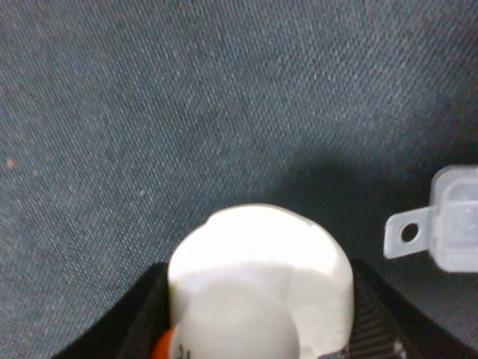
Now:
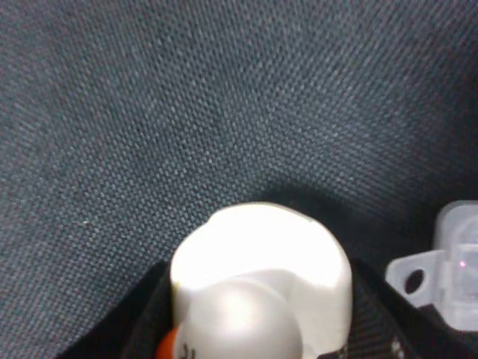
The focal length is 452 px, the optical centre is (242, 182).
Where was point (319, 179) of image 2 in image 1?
[331, 152]
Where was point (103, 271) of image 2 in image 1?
[157, 231]
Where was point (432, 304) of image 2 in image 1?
[425, 250]
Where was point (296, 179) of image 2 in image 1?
[312, 153]
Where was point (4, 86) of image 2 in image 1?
[72, 86]
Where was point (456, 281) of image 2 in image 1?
[445, 233]
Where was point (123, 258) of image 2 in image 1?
[173, 220]
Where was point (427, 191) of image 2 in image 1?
[423, 159]
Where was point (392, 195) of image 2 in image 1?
[393, 163]
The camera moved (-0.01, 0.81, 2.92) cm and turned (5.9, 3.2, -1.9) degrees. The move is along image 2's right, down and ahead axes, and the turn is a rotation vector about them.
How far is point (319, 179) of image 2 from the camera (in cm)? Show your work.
Match in image 1: (331, 152)
Lens distortion: small
With the camera's turn undone = (331, 152) rotated by (-5.9, -3.2, 1.9) degrees = (305, 201)
Parallax in y = 201 - 179 = 22 px
Pixels from centre = 201 - 182 = 19 px
Depth = (focal length · move down - pixels from centre · move ahead) / parallax = (452 · 0.81 - 19 · 2.92) / 22 = (366.12 - 55.48) / 22 = 310.64 / 22 = 14.1 cm
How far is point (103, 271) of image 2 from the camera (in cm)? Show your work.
Match in image 1: (157, 231)
Lens distortion: small
With the camera's turn undone = (157, 231) rotated by (-5.9, -3.2, 1.9) degrees = (126, 276)
Parallax in x = 126 - 103 = 23 px
Pixels from centre = 126 - 242 = -116 px
Depth = (focal length · move right - pixels from centre · move ahead) / parallax = (452 · (-0.01) - (-116) · 2.92) / 23 = (-4.52 - (-338.72)) / 23 = 334.2 / 23 = 14.5 cm
